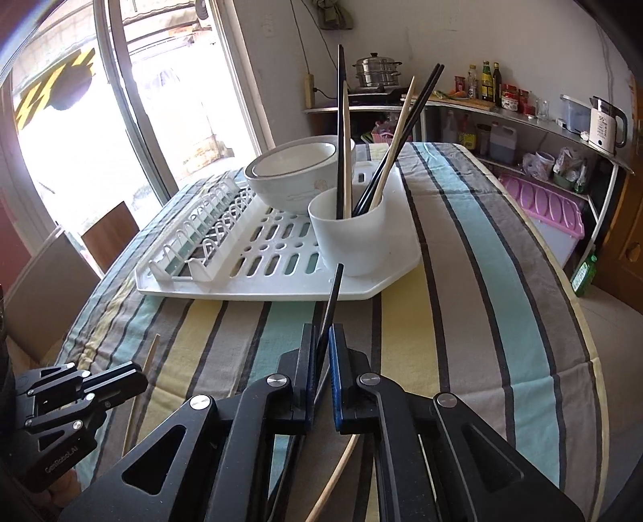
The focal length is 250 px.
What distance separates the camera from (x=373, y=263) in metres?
0.22

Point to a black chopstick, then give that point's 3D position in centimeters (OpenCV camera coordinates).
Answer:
(332, 298), at (0.7, 1.7, 14.4)

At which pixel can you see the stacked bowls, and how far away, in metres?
(293,181), 0.263 metres

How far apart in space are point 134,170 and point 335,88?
1368 millimetres

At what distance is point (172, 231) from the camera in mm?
389

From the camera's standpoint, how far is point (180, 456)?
0.04 metres

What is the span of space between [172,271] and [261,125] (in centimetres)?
129.8

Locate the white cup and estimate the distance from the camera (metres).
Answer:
(349, 240), 0.199 metres

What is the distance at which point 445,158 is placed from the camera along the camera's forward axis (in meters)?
0.41

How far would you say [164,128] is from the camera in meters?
1.71

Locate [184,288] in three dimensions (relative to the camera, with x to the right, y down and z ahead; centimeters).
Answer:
(-16.4, 2.2, 26.7)

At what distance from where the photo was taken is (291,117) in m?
1.29

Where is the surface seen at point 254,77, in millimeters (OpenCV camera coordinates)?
(-352, -1048, 1013)

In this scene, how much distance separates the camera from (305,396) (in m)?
0.07

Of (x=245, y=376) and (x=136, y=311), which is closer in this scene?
(x=245, y=376)

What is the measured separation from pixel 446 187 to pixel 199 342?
0.39 metres

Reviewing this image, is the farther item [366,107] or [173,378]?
[366,107]

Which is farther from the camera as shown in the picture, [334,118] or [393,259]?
[334,118]

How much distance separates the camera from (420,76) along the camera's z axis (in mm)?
1085

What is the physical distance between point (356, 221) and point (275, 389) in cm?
14.4
